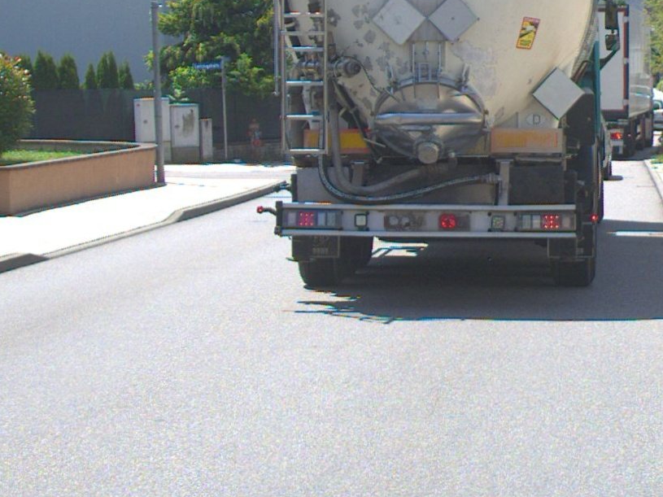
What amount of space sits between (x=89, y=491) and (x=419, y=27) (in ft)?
32.3

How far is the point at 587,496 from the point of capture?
11.2 meters

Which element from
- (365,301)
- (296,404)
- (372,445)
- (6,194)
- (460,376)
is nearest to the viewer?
(372,445)

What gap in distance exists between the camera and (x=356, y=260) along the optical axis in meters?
23.1

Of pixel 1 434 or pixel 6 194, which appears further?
pixel 6 194

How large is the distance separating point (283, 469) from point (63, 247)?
710 inches

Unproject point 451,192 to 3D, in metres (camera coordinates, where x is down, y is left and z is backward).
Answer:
(-0.42, -0.91, -20.98)

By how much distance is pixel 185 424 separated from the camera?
1388 cm

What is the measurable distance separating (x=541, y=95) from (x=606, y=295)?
237 cm

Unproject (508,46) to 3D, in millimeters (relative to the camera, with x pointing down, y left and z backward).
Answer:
(-1505, -1333, -20922)

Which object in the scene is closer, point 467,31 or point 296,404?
point 296,404

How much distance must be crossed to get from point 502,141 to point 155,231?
12.7 meters

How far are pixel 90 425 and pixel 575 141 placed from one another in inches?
326

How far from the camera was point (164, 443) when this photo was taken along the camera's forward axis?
1308cm

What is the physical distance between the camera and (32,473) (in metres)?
12.1

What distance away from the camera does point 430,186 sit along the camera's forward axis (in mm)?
21327

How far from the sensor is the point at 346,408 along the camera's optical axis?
1453 cm

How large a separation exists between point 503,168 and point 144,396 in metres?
6.86

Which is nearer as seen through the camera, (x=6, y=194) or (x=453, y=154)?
(x=453, y=154)

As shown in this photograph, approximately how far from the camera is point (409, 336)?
19.2 metres

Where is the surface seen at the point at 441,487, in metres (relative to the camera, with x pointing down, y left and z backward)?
(0.97, -0.45, -11.38)

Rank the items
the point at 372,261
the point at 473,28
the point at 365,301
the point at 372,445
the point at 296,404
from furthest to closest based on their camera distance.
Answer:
the point at 372,261, the point at 365,301, the point at 473,28, the point at 296,404, the point at 372,445

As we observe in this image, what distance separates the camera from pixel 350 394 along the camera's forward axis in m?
15.2
